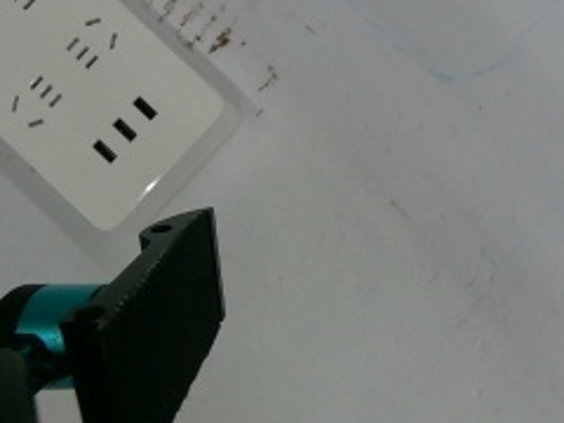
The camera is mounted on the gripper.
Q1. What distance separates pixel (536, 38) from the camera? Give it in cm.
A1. 24.5

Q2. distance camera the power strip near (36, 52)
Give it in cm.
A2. 26.3

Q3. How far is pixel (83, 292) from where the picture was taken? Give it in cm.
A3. 8.2

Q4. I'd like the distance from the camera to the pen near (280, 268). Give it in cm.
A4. Not in this picture

